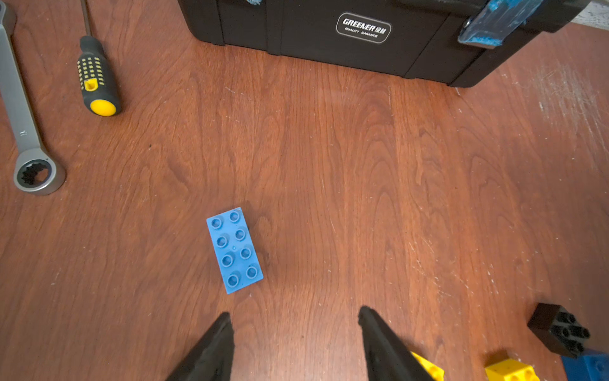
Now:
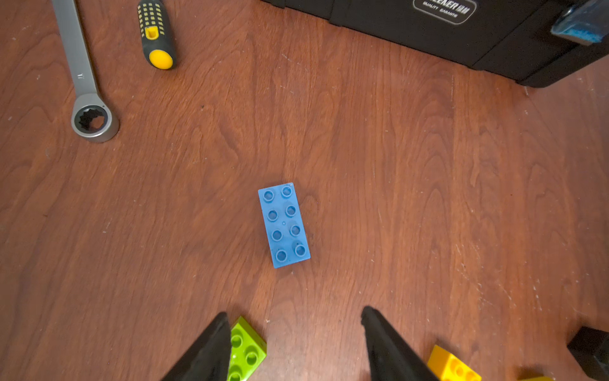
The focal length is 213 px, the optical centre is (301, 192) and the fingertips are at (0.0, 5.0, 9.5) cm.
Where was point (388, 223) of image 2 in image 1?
[342, 232]
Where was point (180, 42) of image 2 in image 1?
[124, 88]
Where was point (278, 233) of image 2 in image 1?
[228, 258]
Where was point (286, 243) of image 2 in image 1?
[237, 267]
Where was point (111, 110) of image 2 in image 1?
[55, 161]
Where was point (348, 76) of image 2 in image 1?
[290, 99]
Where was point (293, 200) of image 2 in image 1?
[242, 224]
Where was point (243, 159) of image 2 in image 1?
[193, 190]
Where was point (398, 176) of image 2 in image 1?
[347, 185]
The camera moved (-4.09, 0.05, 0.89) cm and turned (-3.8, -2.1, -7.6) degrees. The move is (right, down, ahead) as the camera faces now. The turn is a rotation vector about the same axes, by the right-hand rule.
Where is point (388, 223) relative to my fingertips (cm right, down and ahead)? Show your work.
In image 1: (342, 232)
Lens distortion: small
Without the rotation = (342, 232) rotated by (3.8, 2.1, 7.6) degrees = (345, 223)
Shift in x = 345 - 388 = -43 px
Pixels from centre = 345 - 301 = 44 px
Depth = (focal length × move right - pixels from centre × move ahead) / shift = (213 × (-4.09) - 44 × 0.89) / (-43) = (-871.17 - 39.16) / (-43) = -910.33 / (-43) = 21.2 cm
Right of the camera ≈ 8.7 cm
Down from the camera ≈ 2.9 cm
Offset = (right, down, depth) - fingertips = (8.7, 2.9, 21.2) - (0.0, 5.0, 9.5) = (8.7, -2.1, 11.7) cm
Would the fingertips close on that exact spot? no
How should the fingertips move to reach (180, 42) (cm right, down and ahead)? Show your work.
In image 1: (124, 88)
Lens distortion: small
Without the rotation = (124, 88) rotated by (3.8, 2.1, 7.6) degrees = (147, 51)
Shift in x = 147 - 180 = -33 px
Pixels from centre = 147 - 301 = -154 px
Depth = (focal length × move right - pixels from centre × move ahead) / shift = (213 × (-4.09) - (-154) × 0.89) / (-33) = (-871.17 - (-137.06)) / (-33) = -734.11 / (-33) = 22.2 cm
Right of the camera ≈ -12.6 cm
Down from the camera ≈ -14.7 cm
Offset = (right, down, depth) - fingertips = (-12.6, -14.7, 22.2) - (0.0, 5.0, 9.5) = (-12.6, -19.7, 12.7) cm
Would the fingertips close on that exact spot? no
